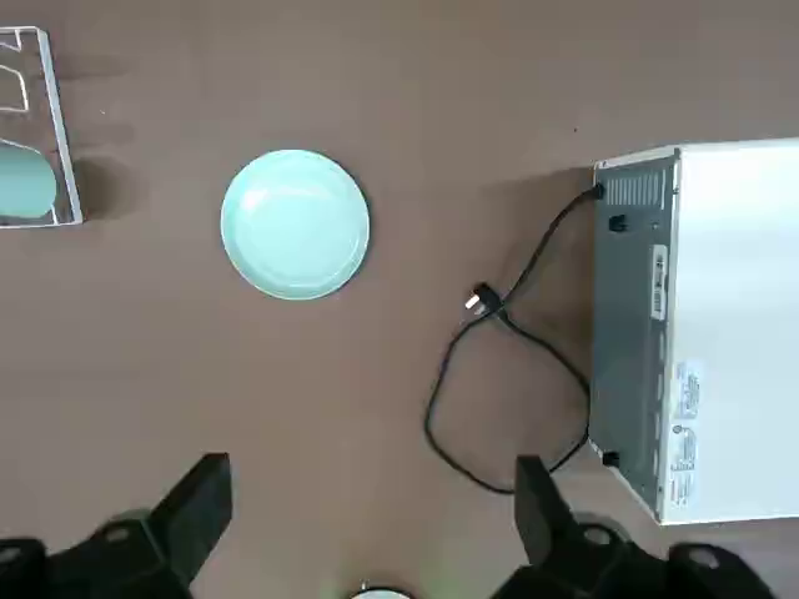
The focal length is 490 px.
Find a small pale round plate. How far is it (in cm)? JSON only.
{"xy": [295, 212], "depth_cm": 60.7}
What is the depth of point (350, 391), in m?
0.662
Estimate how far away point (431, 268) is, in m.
0.628
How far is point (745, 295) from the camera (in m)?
0.423
